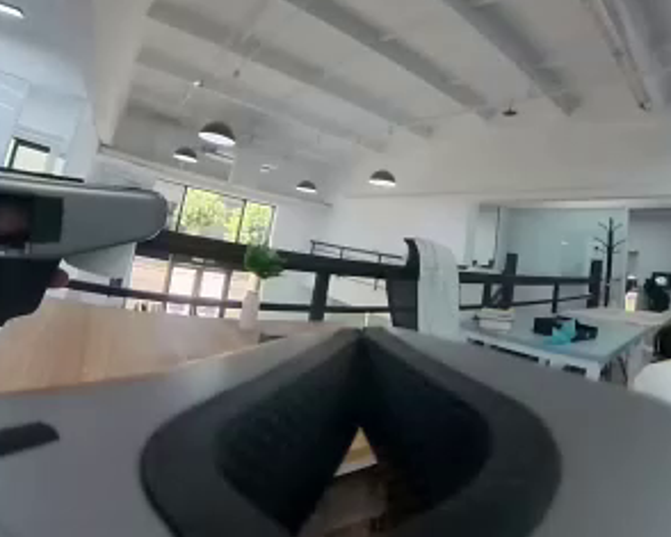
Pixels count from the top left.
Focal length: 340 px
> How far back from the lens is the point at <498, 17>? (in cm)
262.3cm
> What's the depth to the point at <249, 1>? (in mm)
3143mm
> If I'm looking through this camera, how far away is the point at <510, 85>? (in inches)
157.6in
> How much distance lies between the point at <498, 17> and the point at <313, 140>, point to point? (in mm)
4490mm
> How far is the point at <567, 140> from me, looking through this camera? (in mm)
4225mm
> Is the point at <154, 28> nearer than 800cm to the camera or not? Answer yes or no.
yes
